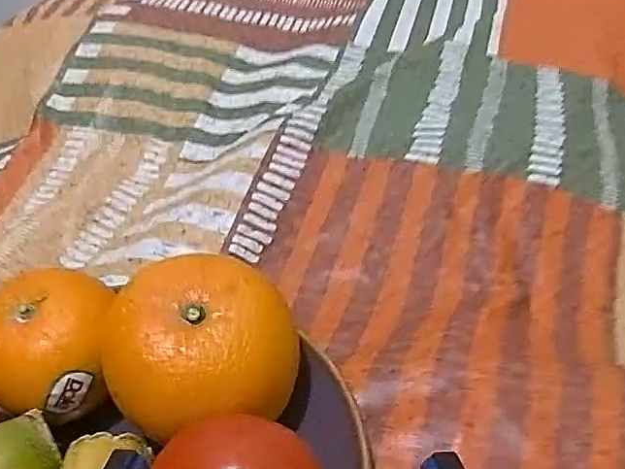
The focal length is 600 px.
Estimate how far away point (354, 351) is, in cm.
23.6
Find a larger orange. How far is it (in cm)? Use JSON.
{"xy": [198, 332], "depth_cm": 17.8}
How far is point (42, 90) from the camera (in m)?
0.387
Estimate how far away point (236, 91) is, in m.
0.376
